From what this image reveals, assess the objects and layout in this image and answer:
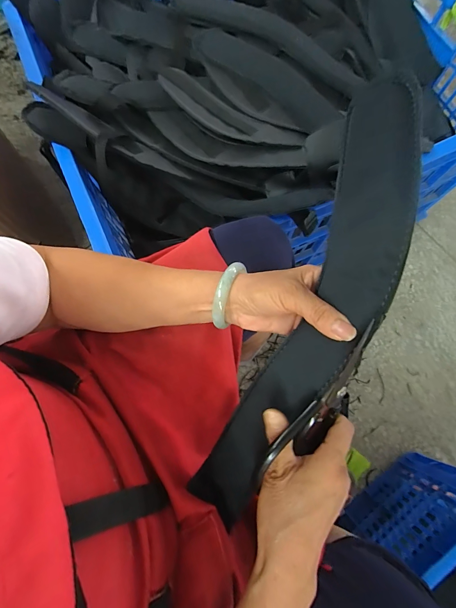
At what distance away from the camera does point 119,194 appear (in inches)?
21.87

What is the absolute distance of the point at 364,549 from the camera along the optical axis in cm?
37.3

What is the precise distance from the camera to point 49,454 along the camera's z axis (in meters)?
0.207

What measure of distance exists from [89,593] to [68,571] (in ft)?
0.275

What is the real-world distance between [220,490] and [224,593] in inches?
3.17

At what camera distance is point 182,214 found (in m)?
0.596

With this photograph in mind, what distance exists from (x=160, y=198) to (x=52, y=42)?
42.0cm

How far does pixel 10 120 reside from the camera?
1.013m

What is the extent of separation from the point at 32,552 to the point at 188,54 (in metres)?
0.715

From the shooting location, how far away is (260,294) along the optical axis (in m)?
0.271

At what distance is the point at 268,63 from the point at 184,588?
755 millimetres

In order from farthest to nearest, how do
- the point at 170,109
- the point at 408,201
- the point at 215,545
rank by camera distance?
the point at 170,109
the point at 215,545
the point at 408,201

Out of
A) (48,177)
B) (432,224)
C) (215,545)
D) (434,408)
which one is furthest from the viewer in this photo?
(48,177)

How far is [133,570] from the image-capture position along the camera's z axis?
0.252 meters

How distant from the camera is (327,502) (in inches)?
9.52

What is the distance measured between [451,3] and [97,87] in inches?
27.61

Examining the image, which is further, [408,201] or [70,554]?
[408,201]

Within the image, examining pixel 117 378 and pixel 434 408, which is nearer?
pixel 117 378

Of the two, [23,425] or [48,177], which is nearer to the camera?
[23,425]

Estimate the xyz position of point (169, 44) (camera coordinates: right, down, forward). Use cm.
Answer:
(-10.6, -47.2, 55.7)

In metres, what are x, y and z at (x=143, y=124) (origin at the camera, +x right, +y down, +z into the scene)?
(-0.149, -0.314, 0.537)

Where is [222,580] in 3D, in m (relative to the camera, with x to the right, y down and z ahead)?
(-0.005, 0.253, 0.280)

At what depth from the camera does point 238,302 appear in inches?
11.35
